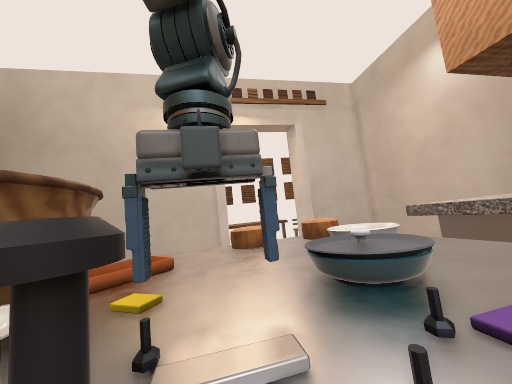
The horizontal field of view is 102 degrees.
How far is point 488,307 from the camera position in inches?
5.99

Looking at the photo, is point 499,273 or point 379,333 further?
point 499,273

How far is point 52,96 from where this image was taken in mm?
2349

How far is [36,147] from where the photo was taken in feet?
7.391

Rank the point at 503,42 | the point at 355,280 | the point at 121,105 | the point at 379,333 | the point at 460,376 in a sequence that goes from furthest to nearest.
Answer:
the point at 121,105 > the point at 503,42 > the point at 355,280 > the point at 379,333 > the point at 460,376

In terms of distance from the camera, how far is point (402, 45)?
2.402 m

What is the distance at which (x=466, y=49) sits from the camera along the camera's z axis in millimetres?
1238

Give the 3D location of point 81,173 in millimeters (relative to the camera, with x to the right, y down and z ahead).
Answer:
(-1931, -205, 2312)

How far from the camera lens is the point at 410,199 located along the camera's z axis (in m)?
2.454

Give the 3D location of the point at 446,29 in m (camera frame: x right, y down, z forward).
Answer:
(1.211, -1.033, 1.329)

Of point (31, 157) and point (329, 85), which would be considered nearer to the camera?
point (31, 157)

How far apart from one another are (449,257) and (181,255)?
53.2 cm

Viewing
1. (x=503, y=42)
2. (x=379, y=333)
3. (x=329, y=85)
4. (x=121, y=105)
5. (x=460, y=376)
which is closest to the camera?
(x=460, y=376)

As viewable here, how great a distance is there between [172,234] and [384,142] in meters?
2.912

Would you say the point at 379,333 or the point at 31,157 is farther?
the point at 31,157

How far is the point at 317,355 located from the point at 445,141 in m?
2.721

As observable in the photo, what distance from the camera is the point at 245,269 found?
33.3 cm

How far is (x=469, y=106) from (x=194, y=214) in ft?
9.501

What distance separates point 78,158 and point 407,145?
12.295 ft

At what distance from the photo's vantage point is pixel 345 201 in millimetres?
2970

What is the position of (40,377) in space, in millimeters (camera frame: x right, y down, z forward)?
(-52, 45, 51)

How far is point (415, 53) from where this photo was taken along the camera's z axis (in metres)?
2.266

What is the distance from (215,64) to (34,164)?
10.134ft
